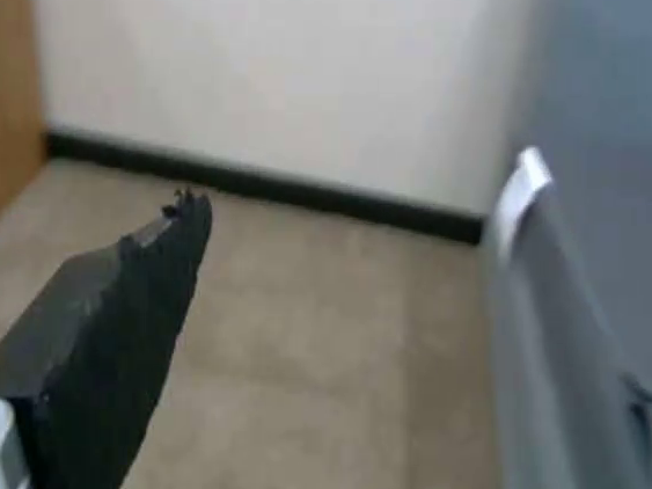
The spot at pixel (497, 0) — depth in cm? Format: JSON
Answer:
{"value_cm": 89.8}
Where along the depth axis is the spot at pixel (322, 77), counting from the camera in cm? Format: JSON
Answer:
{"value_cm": 99.3}
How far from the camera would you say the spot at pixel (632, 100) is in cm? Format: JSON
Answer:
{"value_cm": 75.4}
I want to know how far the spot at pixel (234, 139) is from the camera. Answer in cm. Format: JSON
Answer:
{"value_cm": 106.5}
